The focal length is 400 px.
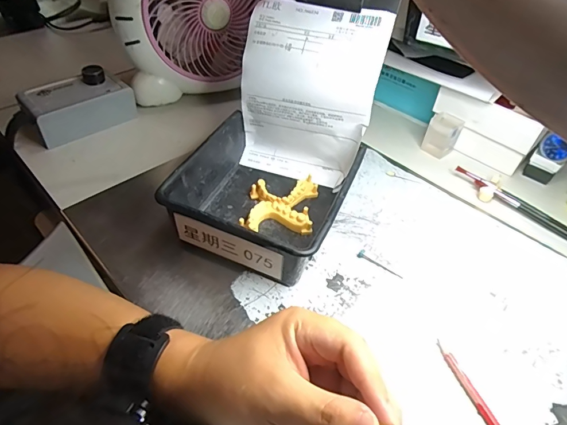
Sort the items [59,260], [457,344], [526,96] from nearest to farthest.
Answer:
[526,96] < [457,344] < [59,260]

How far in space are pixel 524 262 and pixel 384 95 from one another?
334 millimetres

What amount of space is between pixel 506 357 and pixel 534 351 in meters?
0.027

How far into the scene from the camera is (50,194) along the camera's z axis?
51.1cm

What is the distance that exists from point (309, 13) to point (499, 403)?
395mm

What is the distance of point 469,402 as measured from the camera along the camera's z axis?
12.60 inches

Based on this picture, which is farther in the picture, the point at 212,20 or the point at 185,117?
the point at 185,117

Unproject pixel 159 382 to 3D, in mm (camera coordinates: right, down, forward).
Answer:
(-80, 108, 255)

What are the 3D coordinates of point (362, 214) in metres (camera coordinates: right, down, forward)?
(0.091, 0.002, 0.465)

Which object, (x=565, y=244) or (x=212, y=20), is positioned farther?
(x=212, y=20)

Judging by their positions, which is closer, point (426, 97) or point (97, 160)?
point (97, 160)

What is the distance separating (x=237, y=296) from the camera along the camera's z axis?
37.3cm

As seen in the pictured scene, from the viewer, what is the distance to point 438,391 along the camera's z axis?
32.6cm

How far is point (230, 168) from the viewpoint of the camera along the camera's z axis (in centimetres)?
49.0

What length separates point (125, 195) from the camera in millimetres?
456

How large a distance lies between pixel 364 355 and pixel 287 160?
0.317 metres

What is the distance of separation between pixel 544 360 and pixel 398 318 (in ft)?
0.398

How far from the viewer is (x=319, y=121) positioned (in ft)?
1.465

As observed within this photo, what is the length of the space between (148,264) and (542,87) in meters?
0.347

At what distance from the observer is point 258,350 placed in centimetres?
24.2

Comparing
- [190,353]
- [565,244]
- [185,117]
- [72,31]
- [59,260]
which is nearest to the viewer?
[190,353]

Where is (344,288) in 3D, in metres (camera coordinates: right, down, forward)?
(0.058, 0.072, 0.391)

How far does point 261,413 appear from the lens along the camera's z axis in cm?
22.2
